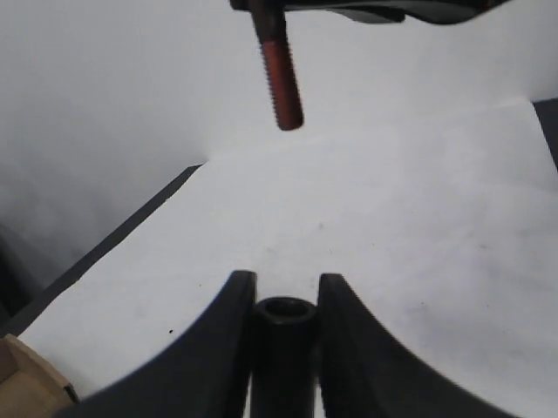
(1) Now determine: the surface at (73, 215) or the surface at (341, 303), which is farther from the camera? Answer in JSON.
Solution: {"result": "surface at (73, 215)"}
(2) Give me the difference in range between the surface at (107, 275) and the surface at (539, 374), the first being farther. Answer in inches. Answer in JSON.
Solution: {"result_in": 13.2}
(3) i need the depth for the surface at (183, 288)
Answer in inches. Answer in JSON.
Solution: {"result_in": 19.4}
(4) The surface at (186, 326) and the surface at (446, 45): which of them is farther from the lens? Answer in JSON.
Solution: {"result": "surface at (446, 45)"}
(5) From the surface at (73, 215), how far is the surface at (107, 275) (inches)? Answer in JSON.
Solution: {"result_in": 24.9}
